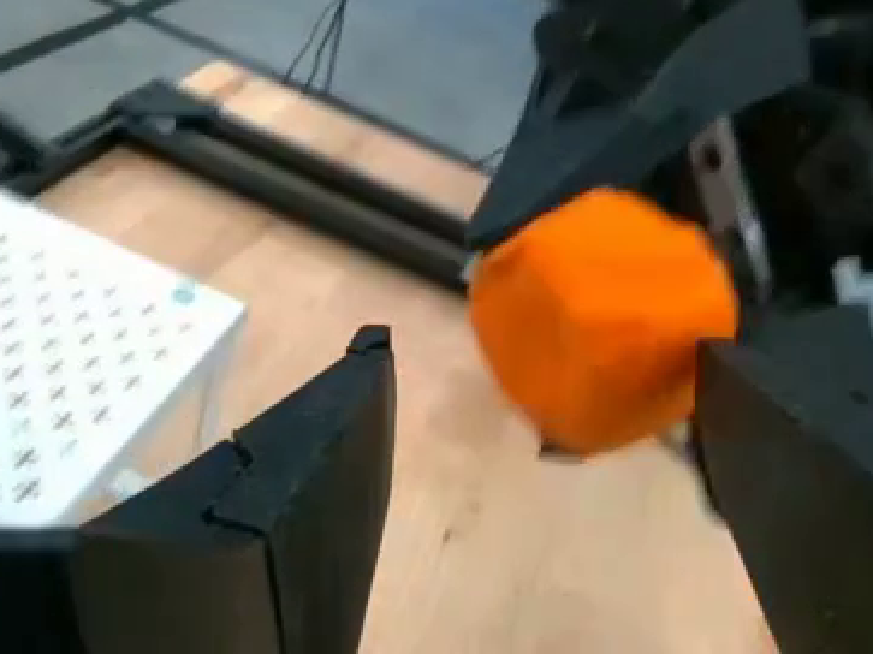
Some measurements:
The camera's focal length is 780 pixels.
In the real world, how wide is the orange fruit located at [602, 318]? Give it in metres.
around 0.038 metres

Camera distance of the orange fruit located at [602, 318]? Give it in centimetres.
around 10.8 centimetres

